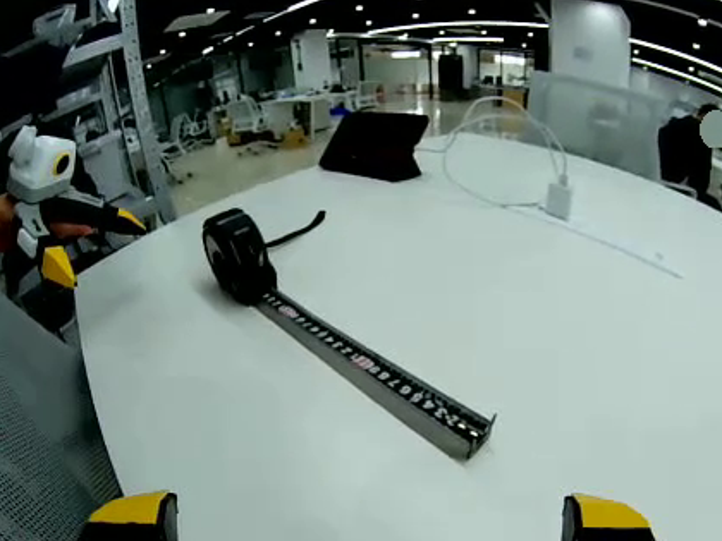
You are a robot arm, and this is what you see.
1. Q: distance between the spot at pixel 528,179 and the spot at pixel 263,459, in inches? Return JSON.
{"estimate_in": 24.7}
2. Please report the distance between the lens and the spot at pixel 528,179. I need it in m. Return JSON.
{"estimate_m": 0.613}
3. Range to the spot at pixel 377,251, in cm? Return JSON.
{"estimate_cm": 41.0}
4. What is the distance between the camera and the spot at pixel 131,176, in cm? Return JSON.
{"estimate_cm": 112.4}
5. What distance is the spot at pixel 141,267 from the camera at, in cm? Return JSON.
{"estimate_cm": 46.8}
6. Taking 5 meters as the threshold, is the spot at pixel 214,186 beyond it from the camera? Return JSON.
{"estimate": false}
